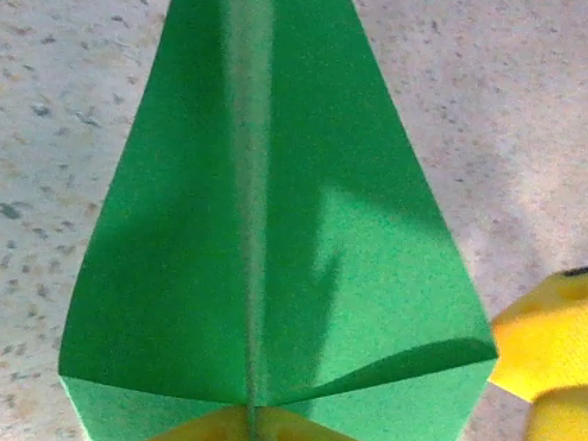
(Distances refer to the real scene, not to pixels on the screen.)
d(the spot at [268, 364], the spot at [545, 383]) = 87 mm
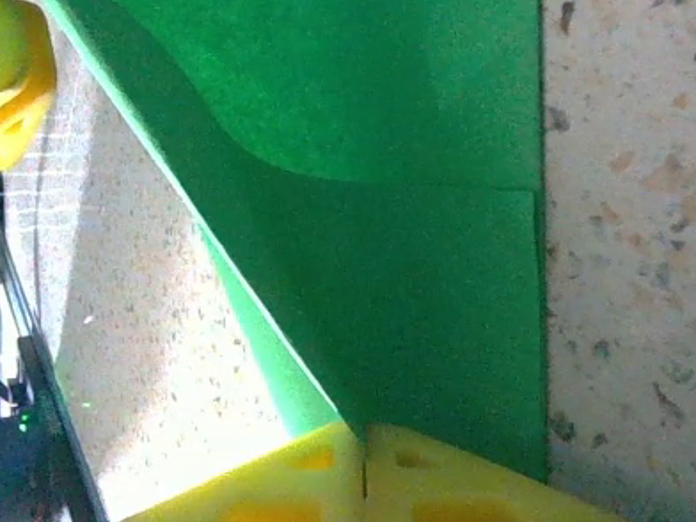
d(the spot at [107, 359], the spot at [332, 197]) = 219 mm
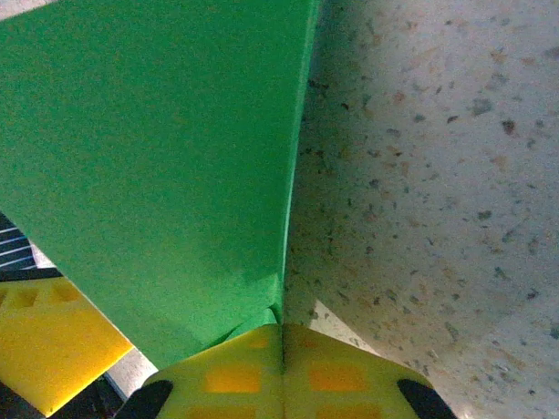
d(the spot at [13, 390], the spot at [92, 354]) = 30 mm
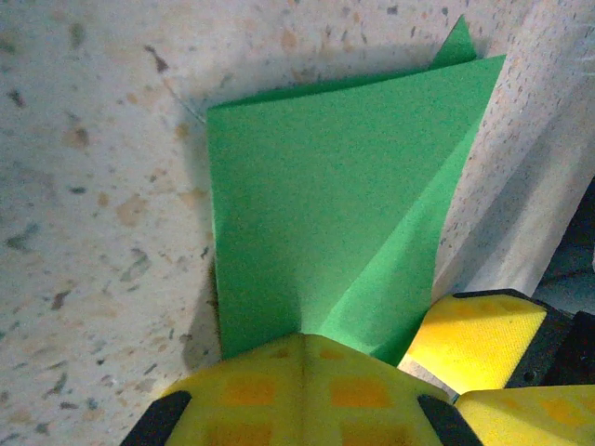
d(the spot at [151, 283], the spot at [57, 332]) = 13 mm
